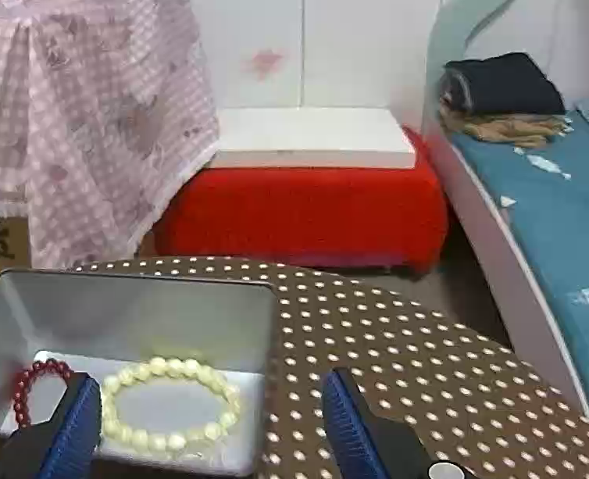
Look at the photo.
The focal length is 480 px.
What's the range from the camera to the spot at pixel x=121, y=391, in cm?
Around 23.7 centimetres.

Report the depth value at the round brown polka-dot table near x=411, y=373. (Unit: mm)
258 millimetres.

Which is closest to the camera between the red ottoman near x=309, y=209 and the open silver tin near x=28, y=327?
Closer: the open silver tin

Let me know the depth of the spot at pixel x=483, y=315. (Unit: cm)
I'd say 128.8 centimetres.

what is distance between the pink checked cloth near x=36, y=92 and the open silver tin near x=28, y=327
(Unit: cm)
It's about 49.5 centimetres.

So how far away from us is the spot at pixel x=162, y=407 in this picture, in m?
About 0.232 metres.

